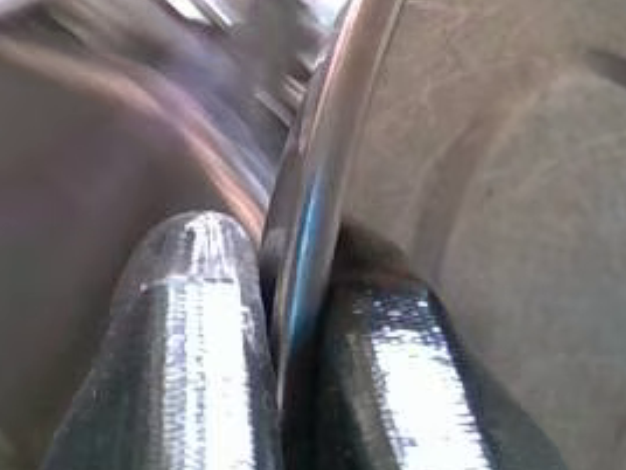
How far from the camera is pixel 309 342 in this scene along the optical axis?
0.079 meters

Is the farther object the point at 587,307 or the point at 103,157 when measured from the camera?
the point at 103,157

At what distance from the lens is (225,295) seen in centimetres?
7.2

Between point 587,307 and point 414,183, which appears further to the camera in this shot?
point 587,307

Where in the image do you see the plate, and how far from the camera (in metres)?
(606, 190), 0.164 metres

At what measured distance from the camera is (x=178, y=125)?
0.437 meters

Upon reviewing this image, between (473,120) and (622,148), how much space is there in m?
0.039

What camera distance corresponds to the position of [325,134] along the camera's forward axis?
7.8 cm

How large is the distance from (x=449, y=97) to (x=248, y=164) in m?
0.276

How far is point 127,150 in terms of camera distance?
1.500 ft

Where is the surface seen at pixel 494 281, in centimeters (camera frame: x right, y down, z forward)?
(2.7, 0.7, 14.6)

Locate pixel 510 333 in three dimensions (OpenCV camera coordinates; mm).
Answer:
(30, 15, 151)

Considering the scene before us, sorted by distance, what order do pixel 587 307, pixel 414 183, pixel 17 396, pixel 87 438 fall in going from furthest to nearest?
pixel 17 396, pixel 587 307, pixel 414 183, pixel 87 438

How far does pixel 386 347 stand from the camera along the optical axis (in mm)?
73

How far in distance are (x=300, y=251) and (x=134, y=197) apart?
0.383m

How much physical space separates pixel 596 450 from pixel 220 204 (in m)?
0.248

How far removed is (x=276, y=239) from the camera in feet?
0.268

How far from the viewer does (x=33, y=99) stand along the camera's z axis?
1.391ft
